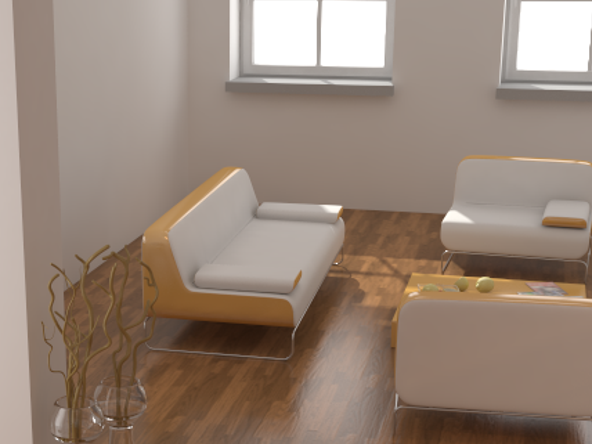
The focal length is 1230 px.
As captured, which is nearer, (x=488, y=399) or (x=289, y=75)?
(x=488, y=399)

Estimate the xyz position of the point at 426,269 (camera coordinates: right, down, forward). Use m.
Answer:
(0.86, 0.32, 8.26)

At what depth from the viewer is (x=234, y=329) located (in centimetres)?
690

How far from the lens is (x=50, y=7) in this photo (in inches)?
169

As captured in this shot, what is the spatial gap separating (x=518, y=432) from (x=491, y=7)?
15.5 ft

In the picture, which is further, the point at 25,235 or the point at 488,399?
the point at 488,399

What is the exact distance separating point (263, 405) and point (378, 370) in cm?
79

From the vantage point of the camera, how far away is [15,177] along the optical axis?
4108 millimetres

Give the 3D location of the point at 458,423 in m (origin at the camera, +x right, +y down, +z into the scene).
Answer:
(0.73, 0.92, 5.63)

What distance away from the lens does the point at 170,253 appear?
6379mm

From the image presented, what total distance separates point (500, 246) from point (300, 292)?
1917 millimetres

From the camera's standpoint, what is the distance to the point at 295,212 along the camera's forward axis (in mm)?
8000

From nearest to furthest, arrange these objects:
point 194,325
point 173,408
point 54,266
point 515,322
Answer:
point 54,266 → point 515,322 → point 173,408 → point 194,325

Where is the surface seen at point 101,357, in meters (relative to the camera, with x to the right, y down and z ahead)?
(-1.02, 0.71, 6.39)

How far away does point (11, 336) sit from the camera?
4.24m

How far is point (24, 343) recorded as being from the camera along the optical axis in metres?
4.24

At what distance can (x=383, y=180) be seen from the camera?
9955mm

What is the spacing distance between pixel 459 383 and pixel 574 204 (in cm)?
324

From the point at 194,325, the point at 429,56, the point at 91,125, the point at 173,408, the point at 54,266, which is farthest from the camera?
the point at 429,56

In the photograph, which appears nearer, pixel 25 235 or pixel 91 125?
pixel 25 235

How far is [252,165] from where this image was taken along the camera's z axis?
33.3 ft

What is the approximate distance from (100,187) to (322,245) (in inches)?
65.6

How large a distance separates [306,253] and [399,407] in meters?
1.93
